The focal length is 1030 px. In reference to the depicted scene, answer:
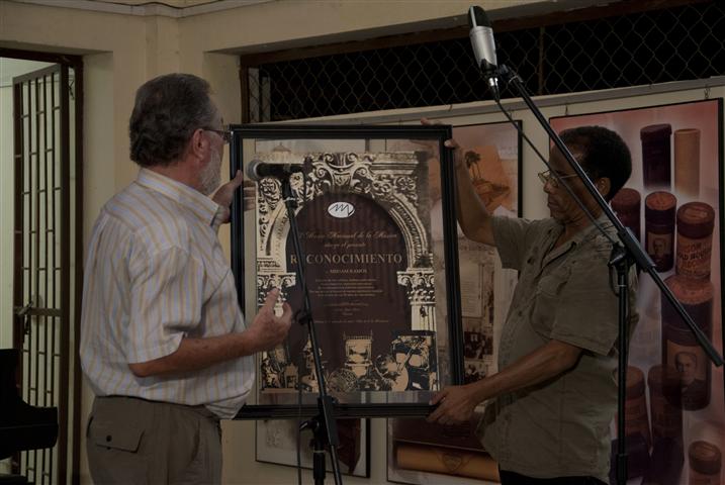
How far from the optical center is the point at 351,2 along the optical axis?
4570mm

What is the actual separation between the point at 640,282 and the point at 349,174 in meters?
1.43

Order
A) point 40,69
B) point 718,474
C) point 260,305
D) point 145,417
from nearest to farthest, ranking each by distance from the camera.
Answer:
point 145,417 → point 260,305 → point 718,474 → point 40,69

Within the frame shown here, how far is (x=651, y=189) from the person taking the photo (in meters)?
3.71

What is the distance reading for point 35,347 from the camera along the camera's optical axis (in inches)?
216

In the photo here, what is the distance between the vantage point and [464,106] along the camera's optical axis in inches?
167

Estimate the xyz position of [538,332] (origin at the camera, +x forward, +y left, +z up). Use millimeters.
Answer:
(2736, -470, -242)

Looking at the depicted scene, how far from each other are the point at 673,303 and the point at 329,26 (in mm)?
2860

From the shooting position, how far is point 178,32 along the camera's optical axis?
16.8 feet

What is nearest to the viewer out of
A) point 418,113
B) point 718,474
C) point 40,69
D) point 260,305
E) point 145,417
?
point 145,417

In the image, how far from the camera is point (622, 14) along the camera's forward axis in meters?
4.01

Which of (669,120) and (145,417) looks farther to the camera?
(669,120)

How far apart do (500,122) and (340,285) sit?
5.22ft

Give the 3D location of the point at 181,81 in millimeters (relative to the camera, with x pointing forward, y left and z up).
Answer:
(2381, 420, 375)

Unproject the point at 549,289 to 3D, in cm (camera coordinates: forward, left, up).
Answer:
(270, -49, -12)

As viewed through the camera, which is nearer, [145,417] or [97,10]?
[145,417]

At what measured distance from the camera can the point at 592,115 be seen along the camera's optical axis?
388 centimetres

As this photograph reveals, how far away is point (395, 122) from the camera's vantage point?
451 centimetres

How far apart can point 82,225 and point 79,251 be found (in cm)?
13

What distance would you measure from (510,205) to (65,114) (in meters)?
2.38

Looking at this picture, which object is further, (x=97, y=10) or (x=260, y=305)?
(x=97, y=10)

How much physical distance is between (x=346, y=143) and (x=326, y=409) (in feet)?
2.46

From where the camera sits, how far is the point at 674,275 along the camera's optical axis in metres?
3.66
